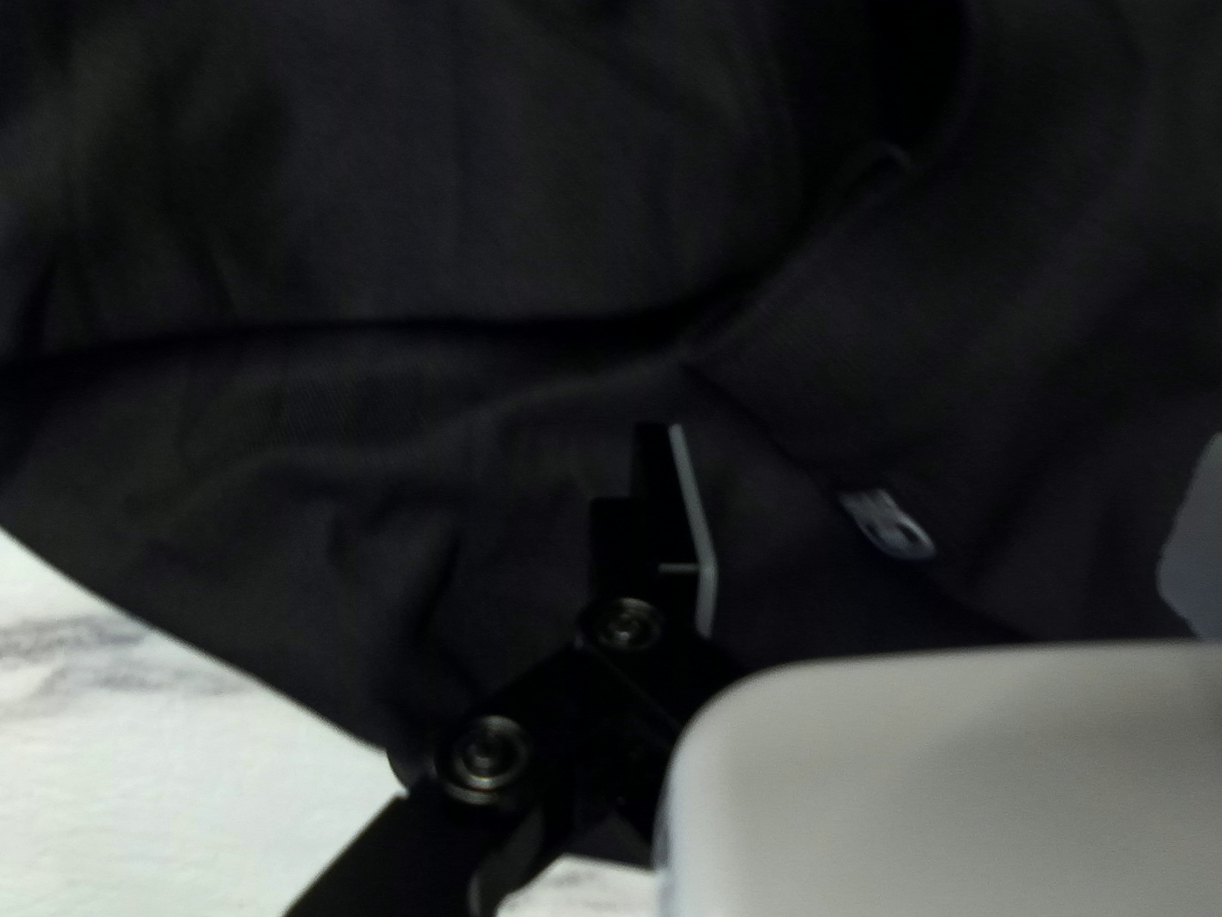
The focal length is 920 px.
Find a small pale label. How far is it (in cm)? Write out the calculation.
Pixel: (890, 521)
Opposite edges: (852, 490), (923, 561)
Apparent size = √((923 − 852)² + (561 − 490)²) = 100 px
True size ≈ 2.1 cm
Depth = focal length × true size ÷ apparent size = 920 × 2.1 ÷ 100 = 19.3 cm
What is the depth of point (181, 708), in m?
0.228
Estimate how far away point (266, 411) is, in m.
0.190
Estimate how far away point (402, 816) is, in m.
0.091
